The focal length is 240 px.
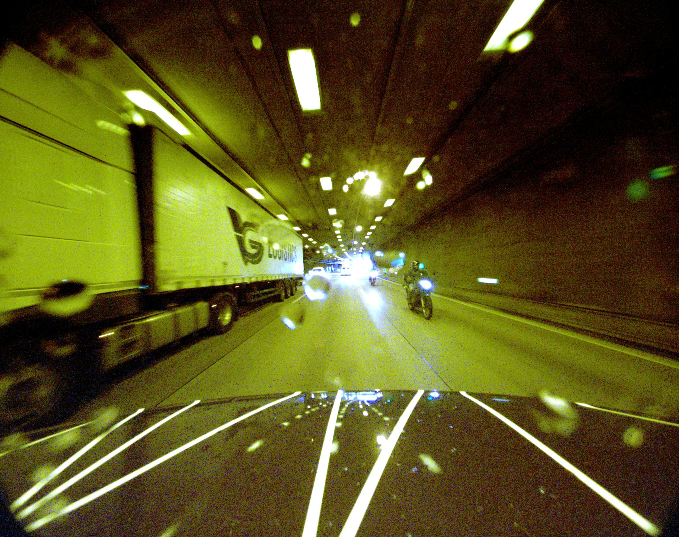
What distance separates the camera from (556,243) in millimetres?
6911

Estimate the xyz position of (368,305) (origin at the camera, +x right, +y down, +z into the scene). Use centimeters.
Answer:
(121, 148, 1036)

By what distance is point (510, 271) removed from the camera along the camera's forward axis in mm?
8994

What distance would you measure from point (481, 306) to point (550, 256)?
2866 millimetres

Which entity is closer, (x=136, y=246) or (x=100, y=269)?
(x=100, y=269)

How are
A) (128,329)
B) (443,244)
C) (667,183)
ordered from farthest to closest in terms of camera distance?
(443,244), (667,183), (128,329)

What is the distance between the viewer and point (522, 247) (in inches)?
326

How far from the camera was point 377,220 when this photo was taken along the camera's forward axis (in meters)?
17.3

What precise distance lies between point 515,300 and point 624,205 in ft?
14.5

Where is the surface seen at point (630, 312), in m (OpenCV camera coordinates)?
(6.38, 0.92, 5.26)

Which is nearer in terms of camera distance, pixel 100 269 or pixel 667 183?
pixel 100 269

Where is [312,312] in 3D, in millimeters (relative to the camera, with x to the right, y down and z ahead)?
(-1059, 1575, 9020)

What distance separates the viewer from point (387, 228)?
22.7 meters

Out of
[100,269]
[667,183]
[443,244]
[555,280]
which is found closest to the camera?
[100,269]

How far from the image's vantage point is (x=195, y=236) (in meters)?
4.79

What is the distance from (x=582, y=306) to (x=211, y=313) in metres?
9.36

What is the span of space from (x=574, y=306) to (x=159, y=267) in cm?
976

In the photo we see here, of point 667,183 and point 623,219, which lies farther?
point 623,219

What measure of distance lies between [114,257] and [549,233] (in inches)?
398

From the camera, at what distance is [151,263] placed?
12.4 feet

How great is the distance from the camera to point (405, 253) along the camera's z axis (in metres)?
24.5

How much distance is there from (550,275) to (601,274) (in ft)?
4.67

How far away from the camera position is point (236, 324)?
6570 mm
